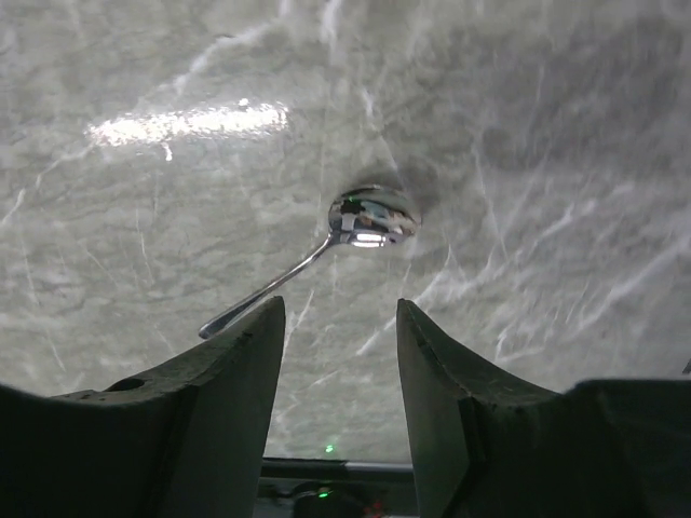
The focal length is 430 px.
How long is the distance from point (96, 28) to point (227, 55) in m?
0.049

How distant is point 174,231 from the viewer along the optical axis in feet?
0.702

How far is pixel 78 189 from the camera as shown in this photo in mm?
203

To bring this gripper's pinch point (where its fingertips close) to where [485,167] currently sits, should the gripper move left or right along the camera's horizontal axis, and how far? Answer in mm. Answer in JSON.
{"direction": "right", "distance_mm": 61}

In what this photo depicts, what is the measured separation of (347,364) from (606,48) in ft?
0.685

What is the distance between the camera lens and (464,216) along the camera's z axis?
0.194m

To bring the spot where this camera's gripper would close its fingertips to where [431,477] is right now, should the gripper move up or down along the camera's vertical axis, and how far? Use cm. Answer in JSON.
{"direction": "down", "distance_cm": 2.4}

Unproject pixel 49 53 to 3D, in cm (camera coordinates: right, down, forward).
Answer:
(-11.8, -7.9, 16.3)

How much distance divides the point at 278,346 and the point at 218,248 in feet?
0.318

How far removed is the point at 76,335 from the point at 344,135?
23.0 cm

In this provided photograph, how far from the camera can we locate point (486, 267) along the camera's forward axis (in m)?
0.211

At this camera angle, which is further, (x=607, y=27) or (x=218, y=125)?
(x=218, y=125)

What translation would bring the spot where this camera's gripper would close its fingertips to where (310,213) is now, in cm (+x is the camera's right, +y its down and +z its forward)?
(-1.5, -3.9, 5.1)

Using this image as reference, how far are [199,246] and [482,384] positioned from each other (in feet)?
0.586

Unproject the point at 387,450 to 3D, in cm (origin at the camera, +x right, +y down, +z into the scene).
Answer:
(2.7, 15.4, 33.6)

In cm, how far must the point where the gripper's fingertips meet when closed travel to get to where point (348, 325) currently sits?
10.0

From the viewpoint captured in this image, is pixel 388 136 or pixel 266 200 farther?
pixel 266 200

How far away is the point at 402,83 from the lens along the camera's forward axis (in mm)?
159

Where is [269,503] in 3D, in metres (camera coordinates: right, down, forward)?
(-0.079, 0.233, 0.398)

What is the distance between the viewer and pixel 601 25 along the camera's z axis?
0.142m

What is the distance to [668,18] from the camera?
0.457ft

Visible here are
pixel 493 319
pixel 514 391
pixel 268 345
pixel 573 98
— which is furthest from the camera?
pixel 493 319

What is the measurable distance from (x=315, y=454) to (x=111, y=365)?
0.173 meters

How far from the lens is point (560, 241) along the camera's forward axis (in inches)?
7.77

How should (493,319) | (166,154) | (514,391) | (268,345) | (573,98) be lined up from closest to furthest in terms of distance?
(514,391)
(268,345)
(573,98)
(166,154)
(493,319)

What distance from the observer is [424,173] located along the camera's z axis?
7.16 inches

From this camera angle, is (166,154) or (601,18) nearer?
(601,18)
